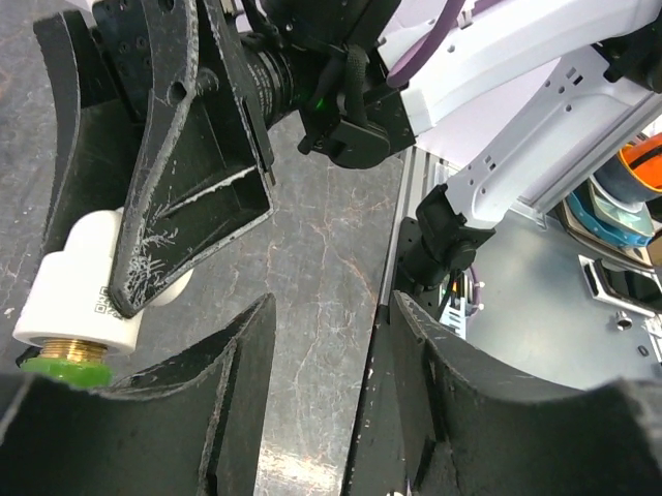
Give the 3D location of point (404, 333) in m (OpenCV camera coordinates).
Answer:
(0.019, 0.023, 0.113)

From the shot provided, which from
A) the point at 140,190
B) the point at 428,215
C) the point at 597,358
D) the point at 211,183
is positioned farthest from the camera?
the point at 597,358

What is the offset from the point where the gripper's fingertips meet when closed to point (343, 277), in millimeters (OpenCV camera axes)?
(11, 19, 387)

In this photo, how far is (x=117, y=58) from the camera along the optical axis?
6.99 inches

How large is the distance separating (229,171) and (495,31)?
0.214 m

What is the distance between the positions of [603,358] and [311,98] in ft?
2.044

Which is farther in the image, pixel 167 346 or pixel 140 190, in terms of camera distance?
pixel 167 346

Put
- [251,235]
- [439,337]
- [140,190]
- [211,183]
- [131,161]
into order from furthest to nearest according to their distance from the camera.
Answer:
1. [251,235]
2. [131,161]
3. [211,183]
4. [140,190]
5. [439,337]

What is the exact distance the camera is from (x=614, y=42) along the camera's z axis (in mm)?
316

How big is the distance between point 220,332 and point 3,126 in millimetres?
555

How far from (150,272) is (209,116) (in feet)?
0.234

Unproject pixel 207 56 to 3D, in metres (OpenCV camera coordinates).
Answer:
(-0.051, -0.076, 0.159)

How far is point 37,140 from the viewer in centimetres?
48.8

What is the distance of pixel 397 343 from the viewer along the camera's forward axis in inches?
4.99

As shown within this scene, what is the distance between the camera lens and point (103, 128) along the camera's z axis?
7.04 inches

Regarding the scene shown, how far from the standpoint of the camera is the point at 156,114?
0.490ft

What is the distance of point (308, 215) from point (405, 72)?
0.335 m

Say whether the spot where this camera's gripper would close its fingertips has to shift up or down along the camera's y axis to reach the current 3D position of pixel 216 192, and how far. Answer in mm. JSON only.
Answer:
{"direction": "up", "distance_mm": 43}

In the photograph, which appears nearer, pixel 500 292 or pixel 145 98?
pixel 145 98

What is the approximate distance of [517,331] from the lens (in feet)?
1.950

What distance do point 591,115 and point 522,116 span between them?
59 millimetres

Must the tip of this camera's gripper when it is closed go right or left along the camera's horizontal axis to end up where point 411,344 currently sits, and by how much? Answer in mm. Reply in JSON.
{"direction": "right", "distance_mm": 20}

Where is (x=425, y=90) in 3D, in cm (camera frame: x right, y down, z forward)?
(6.1, -11.0, 28.0)

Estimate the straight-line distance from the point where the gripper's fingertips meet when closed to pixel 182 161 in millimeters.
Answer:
80

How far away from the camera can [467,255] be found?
0.481 m

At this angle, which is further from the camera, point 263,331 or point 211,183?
point 211,183

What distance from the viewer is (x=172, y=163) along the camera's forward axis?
15.3 centimetres
